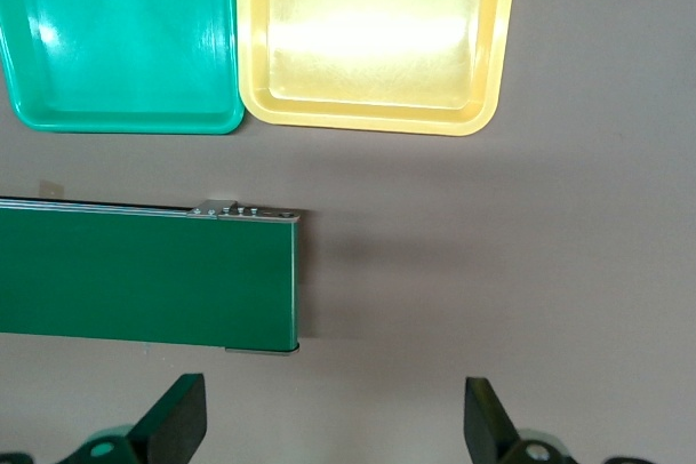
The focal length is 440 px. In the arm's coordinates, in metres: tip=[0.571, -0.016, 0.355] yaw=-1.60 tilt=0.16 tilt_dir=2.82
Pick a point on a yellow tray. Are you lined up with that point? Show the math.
Yellow tray: at (359, 39)
Spot straight below the gripper: (369, 197)
Offset right in the image ≈ -0.009 m
Offset up in the image ≈ 0.169 m
Image right, in the arm's axes = (cos(yaw), sin(yaw)) = (cos(-1.60), sin(-1.60)) = (-0.029, -1.000)
Image up, in the arm's axes = (-sin(yaw), cos(yaw)) = (1.000, -0.029)
Move = offset right * image right + offset up * image up = -0.009 * (-0.029, -1.000) + 0.169 * (1.000, -0.029) = (0.169, 0.004) m
Target = tip + move = (0.571, -0.016) + (0.169, 0.004) = (0.740, -0.012) m
Distance to move = sqrt(0.169^2 + 0.004^2) = 0.169 m
Lined up (within 0.02 m)? 0.169 >= 0.02, so no
